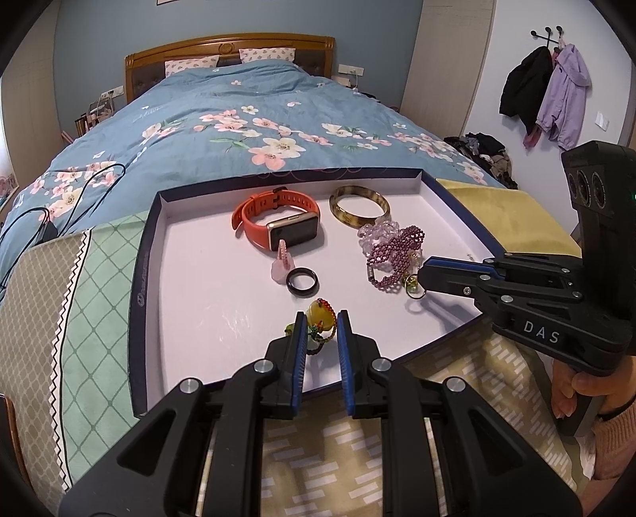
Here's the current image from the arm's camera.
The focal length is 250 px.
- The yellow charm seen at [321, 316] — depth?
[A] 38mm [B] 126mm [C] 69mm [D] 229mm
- B
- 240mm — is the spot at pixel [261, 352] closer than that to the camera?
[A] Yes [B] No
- A
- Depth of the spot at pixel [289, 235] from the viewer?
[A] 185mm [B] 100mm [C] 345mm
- A
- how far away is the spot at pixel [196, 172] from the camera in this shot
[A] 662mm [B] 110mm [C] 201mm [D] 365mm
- D
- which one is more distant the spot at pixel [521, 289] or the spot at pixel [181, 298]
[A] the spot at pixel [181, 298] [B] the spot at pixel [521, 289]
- A
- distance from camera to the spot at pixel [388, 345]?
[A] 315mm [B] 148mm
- B
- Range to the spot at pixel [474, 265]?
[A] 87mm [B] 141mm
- B
